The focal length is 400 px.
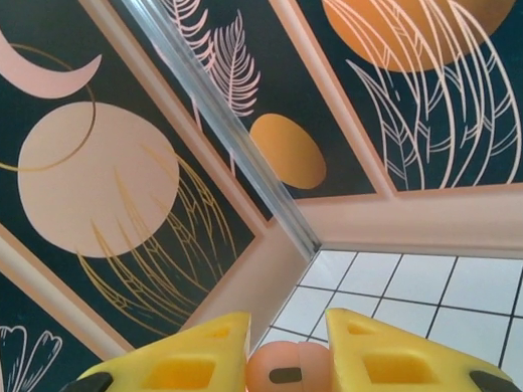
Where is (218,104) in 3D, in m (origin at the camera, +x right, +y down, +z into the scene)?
(-0.085, -0.178, 0.779)

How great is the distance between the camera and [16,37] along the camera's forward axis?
1.927ft

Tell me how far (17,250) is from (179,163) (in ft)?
0.95

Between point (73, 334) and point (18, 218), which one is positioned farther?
point (73, 334)

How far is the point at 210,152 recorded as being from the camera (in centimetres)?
78.8

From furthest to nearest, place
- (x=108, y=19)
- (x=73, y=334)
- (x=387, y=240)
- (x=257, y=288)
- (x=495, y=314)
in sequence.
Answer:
(x=257, y=288) > (x=387, y=240) > (x=108, y=19) > (x=73, y=334) > (x=495, y=314)

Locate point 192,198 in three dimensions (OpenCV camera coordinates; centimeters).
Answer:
(-12.9, 0.5, 75.8)

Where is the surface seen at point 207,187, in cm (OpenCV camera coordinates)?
(-10.6, -1.7, 77.8)

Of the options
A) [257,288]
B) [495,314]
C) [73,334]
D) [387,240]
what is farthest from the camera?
[257,288]

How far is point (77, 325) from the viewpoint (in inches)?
24.46

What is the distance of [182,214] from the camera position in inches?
29.24

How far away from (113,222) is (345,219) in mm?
439

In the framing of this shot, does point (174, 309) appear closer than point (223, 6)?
No

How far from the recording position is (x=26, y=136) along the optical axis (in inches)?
23.26

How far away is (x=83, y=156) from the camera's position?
0.64 metres

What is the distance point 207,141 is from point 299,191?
0.22m

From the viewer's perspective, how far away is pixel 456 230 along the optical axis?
64.3cm

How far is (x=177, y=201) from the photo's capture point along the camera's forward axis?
0.74m

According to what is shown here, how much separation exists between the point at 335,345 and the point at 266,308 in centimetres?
77.0

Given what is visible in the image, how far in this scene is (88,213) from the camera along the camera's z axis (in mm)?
641

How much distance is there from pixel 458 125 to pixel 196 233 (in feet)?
1.59

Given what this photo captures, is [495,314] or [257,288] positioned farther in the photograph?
[257,288]

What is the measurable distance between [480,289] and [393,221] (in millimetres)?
201
